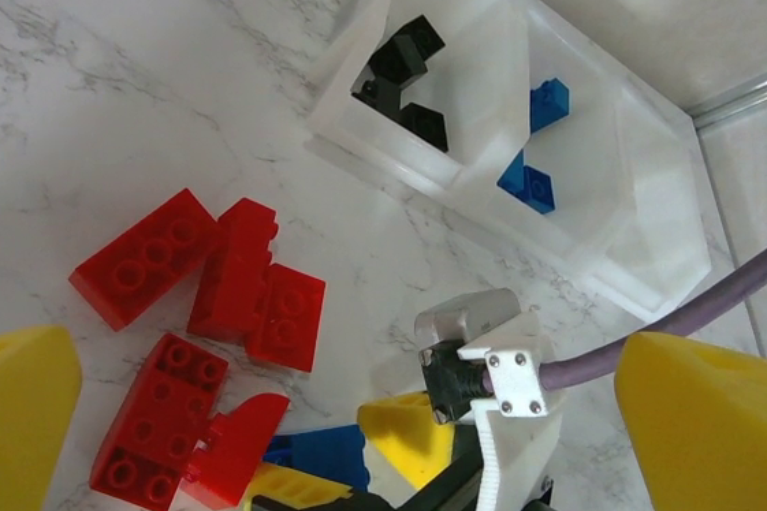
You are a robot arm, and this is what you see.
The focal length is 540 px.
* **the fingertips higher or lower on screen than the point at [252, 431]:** Higher
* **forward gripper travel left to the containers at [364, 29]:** 0.241 m
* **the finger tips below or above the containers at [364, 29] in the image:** Below
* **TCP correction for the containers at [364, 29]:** Right: 0.008 m, up: 0.003 m
